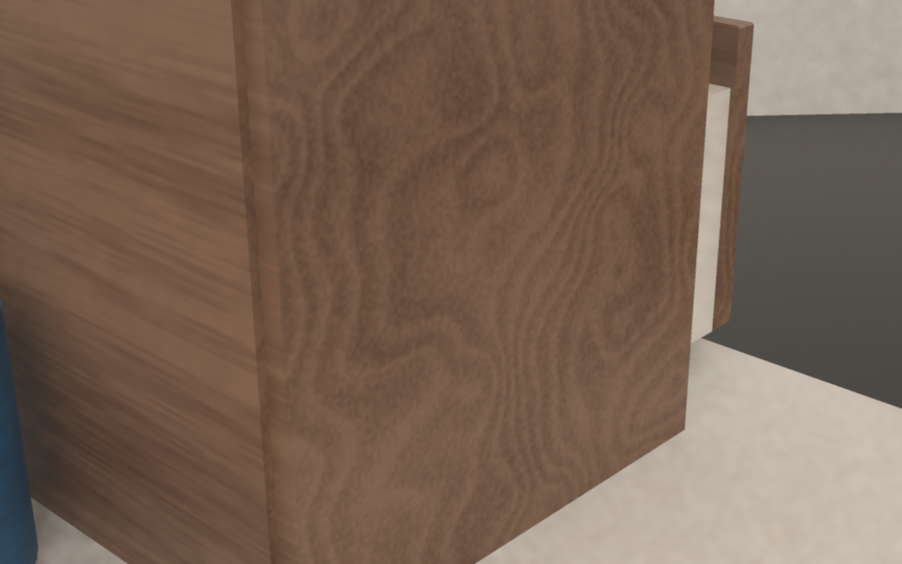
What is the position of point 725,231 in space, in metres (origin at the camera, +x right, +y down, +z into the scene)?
(0.125, -0.023, 0.626)

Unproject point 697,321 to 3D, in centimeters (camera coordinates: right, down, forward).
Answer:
(11.4, 1.8, 63.3)

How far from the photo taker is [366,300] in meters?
0.424

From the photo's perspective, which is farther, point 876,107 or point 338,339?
point 876,107

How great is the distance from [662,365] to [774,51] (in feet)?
11.893

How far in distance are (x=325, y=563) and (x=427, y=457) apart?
5.1cm

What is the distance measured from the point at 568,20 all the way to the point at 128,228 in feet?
0.523

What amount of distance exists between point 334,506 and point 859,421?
270mm

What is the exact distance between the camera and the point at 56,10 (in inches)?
16.82

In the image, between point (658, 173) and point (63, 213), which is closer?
point (63, 213)

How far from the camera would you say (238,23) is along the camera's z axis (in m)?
0.369

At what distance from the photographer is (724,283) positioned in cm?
63.8

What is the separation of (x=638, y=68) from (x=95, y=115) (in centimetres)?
19.2

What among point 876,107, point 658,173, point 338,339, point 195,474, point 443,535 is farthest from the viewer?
point 876,107

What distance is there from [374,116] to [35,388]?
0.642ft

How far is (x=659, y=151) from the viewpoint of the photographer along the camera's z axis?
0.521m

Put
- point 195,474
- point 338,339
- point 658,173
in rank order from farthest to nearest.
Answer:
1. point 658,173
2. point 195,474
3. point 338,339

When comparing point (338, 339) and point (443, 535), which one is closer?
point (338, 339)

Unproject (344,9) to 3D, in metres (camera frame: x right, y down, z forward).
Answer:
(-0.030, -0.076, 0.384)

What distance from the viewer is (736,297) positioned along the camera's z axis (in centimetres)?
288.3

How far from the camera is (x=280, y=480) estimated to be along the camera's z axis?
1.393 ft

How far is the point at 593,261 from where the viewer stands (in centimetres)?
50.9

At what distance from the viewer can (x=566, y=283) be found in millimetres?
500
